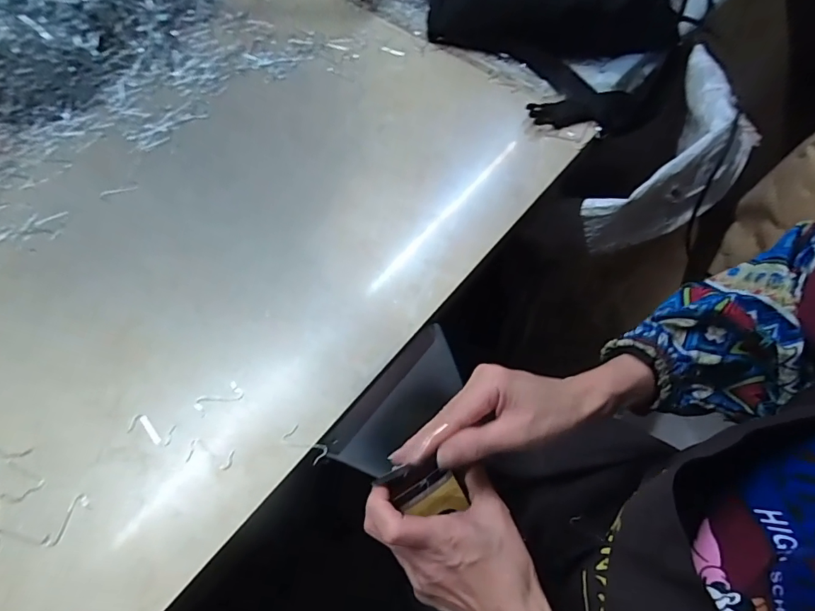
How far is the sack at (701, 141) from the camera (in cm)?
52.9
